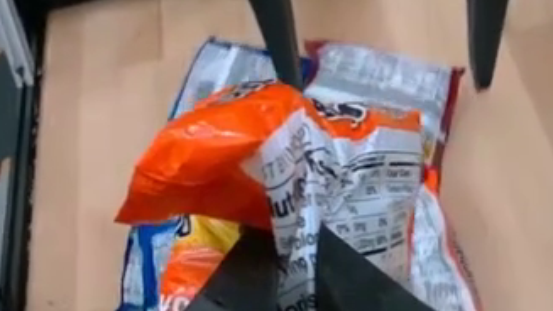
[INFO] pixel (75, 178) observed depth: 53 cm
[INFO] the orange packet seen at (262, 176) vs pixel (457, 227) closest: The orange packet seen at (262, 176)
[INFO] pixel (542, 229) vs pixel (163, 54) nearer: Pixel (542, 229)
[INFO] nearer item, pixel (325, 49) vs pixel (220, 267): Pixel (220, 267)
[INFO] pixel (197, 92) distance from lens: 52 cm
